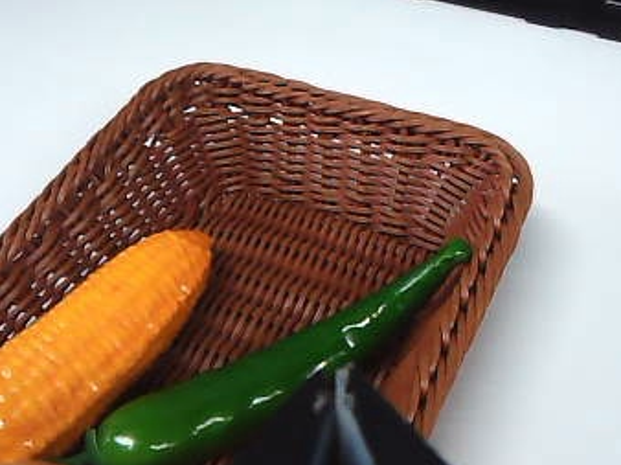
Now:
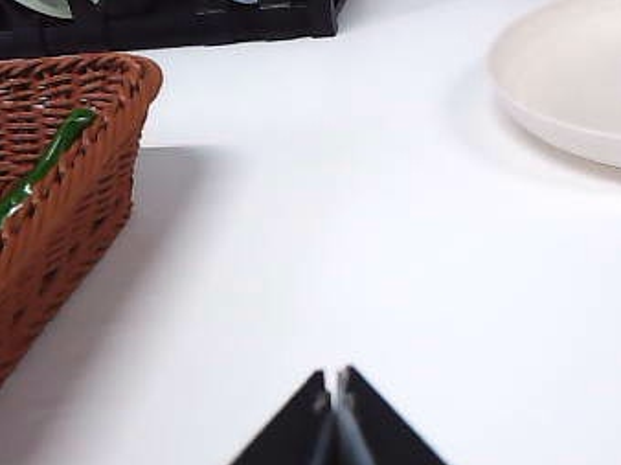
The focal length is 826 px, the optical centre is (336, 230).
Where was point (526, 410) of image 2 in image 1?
out of view
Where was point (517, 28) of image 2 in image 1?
out of view
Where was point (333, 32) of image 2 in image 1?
out of view
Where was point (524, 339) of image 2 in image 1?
out of view
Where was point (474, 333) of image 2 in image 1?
out of view
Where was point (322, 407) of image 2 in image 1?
on the gripper
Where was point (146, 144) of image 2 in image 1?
hidden
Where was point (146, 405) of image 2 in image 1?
out of view
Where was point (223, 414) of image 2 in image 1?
out of view
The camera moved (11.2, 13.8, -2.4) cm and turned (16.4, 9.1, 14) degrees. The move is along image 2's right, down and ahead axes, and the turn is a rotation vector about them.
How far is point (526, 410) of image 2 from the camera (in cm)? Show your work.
Same point in image 1: out of view, so can't triangulate
Depth ≈ 26.2 cm
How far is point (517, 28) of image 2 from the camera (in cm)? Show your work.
Same point in image 1: out of view, so can't triangulate
Depth ≈ 45.8 cm
